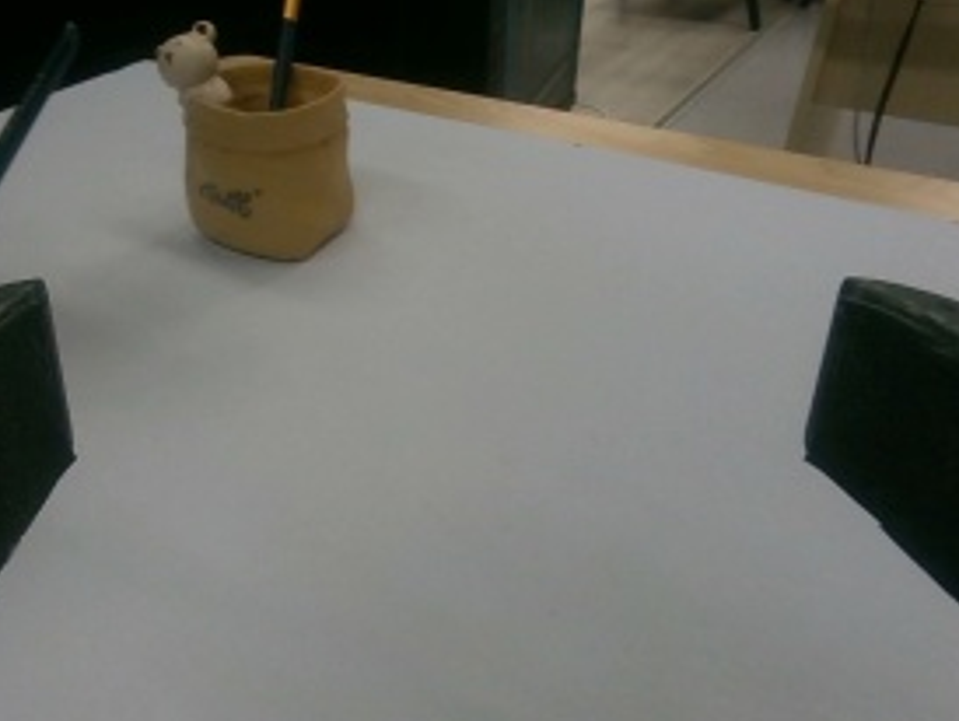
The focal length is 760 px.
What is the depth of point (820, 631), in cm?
20.4
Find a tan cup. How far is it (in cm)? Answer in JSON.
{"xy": [267, 187], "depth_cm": 35.2}
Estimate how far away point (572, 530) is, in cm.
23.7
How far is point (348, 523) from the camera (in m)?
0.244
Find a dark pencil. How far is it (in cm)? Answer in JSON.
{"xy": [288, 12], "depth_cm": 37.7}
